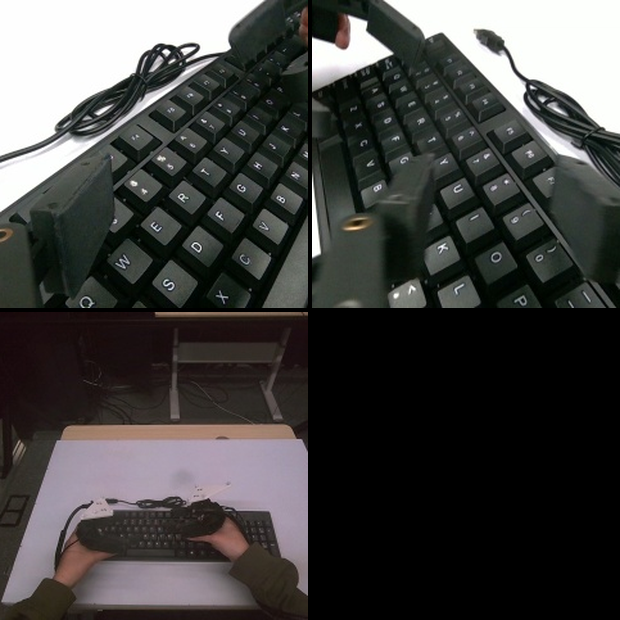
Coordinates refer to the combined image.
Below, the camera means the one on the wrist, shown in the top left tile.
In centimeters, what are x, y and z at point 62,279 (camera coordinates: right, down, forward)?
(-2.2, 3.1, 7.1)

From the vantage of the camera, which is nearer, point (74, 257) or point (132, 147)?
point (74, 257)

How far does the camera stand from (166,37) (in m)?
0.25

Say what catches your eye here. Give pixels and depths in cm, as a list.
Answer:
- keyboard (223, 186): 13.7 cm

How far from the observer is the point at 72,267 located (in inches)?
2.88

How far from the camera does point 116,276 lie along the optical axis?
108 millimetres

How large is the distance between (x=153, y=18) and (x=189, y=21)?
0.04m

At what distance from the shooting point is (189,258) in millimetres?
113

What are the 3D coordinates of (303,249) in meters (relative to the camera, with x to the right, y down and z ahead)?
(0.067, 0.043, 0.118)

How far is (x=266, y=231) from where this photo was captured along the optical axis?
0.12 metres

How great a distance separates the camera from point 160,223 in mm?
120

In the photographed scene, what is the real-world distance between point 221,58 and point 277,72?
0.142 feet

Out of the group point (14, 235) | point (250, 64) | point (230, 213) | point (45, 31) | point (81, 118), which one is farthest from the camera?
point (45, 31)

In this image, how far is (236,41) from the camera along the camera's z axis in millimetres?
164

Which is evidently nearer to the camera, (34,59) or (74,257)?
(74,257)

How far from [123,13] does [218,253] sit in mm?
246

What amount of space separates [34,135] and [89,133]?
0.03 meters

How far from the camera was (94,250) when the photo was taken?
0.09 metres
